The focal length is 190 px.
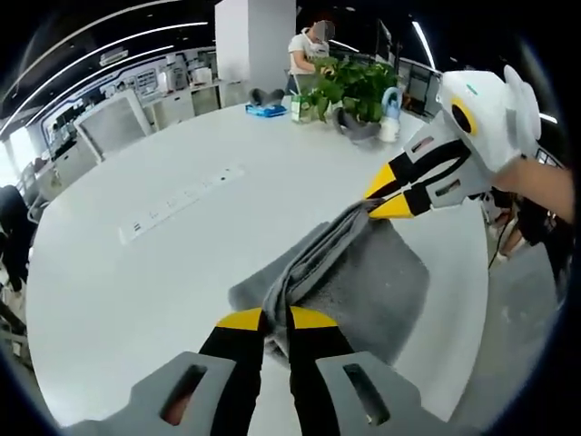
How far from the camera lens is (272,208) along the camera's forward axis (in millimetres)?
319

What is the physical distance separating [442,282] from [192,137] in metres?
0.757

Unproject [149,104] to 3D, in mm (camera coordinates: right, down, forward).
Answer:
(-1617, -1403, 1562)

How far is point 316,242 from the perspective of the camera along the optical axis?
0.497 ft

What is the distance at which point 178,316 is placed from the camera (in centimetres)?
18.5

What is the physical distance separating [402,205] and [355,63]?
1.877 feet

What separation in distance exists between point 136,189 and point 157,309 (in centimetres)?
32.2

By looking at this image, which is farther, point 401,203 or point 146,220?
point 146,220

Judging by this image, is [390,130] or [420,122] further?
[420,122]

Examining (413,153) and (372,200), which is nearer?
(413,153)

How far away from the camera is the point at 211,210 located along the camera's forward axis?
313mm

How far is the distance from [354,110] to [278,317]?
62.9 centimetres

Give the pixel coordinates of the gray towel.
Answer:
(363, 282)

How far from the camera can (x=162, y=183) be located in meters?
0.371

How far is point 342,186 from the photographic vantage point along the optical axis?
36.8 cm

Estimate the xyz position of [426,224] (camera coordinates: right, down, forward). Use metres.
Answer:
(0.279, 0.008, 0.301)

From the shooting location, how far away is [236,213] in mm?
308

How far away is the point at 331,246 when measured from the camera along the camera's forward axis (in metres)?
0.152
